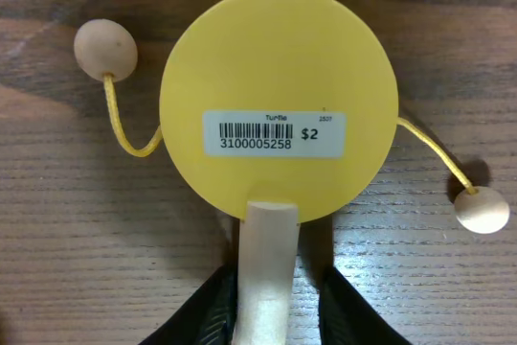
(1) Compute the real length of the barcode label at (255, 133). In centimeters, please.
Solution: 2.9 centimeters
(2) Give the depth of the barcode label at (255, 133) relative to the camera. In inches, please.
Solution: 2.5 inches
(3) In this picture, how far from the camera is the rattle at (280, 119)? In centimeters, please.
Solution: 6.3 centimeters
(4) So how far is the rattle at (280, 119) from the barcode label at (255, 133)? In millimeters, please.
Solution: 6 millimeters
